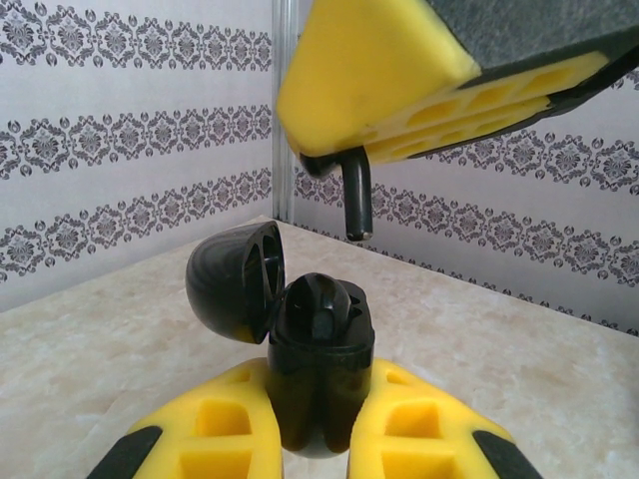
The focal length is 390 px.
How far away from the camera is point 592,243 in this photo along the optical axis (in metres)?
0.583

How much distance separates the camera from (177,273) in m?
0.629

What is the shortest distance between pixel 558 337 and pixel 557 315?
0.195ft

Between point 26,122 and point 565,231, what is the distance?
2.544 ft

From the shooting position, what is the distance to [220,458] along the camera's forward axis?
57 millimetres

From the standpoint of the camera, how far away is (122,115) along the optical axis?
591mm

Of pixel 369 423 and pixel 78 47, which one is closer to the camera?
pixel 369 423

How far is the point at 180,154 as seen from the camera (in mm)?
689

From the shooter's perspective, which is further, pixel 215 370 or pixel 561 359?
pixel 561 359

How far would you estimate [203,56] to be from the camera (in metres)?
0.673

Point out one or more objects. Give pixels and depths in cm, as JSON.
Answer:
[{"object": "black earbud", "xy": [357, 195], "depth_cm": 8.7}, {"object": "black case", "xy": [319, 339], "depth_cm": 7.0}]

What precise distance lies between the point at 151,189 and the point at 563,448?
2.143 ft

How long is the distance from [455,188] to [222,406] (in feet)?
2.235

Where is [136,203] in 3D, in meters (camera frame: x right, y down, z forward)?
(-0.292, -0.066, 0.648)

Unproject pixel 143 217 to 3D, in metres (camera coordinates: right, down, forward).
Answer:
(-0.288, -0.044, 0.664)

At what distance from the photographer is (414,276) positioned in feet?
2.131

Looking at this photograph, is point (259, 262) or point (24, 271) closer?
point (259, 262)

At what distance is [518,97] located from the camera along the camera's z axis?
0.083 meters
